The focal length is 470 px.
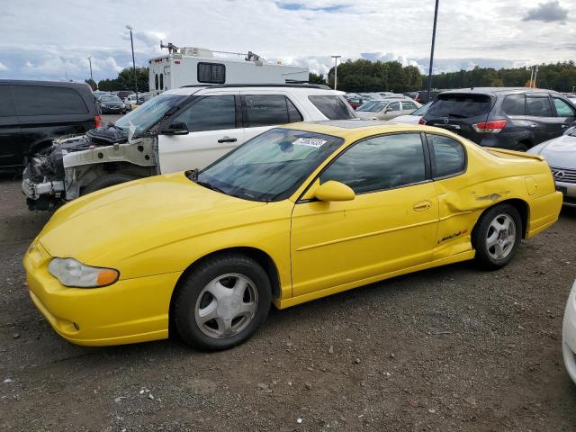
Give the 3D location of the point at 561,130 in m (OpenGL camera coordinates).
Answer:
(5.14, 1.62, -8.82)

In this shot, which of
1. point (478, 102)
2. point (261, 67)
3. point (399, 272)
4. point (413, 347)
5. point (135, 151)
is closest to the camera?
point (413, 347)

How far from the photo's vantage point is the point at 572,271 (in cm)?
462

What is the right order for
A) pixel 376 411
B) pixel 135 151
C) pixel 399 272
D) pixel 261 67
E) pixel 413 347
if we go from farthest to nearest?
pixel 261 67, pixel 135 151, pixel 399 272, pixel 413 347, pixel 376 411

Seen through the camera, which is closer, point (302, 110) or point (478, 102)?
point (302, 110)

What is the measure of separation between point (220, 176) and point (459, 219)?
2.12 meters

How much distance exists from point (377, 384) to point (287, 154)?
6.23ft

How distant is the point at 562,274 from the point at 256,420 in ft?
11.5

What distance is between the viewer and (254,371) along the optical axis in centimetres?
299

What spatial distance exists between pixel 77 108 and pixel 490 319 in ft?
26.6

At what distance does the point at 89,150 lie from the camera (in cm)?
545

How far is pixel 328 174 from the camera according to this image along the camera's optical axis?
138 inches

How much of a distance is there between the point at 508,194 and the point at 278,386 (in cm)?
292

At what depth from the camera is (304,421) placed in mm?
2553

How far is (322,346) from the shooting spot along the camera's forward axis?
3291 mm

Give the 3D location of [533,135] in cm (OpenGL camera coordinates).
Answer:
(435, 143, -832)

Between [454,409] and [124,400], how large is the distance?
6.18ft

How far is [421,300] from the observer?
399cm

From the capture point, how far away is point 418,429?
2.50 metres

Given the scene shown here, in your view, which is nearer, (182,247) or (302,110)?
(182,247)

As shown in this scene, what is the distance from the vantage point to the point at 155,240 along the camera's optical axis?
2885mm

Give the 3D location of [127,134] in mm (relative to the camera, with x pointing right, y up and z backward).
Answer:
(-2063, 1046, -6020)

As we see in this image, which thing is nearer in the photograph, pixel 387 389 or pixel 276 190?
pixel 387 389
